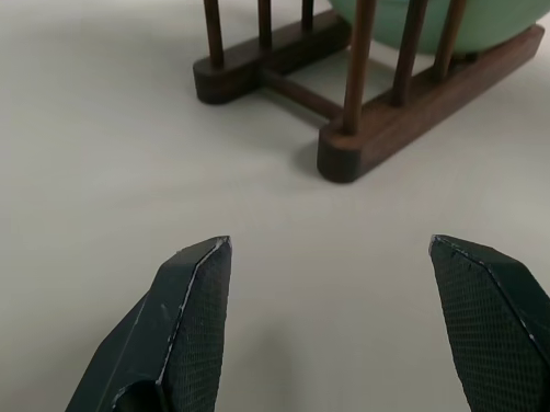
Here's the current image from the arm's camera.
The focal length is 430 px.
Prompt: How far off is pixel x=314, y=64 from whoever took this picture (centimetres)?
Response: 28 centimetres

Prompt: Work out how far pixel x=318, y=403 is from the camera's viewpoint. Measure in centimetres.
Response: 12 centimetres

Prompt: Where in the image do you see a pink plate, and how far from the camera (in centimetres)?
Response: I can't see the pink plate here.

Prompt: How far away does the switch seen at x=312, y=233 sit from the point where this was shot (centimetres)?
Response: I can't find the switch in this picture.

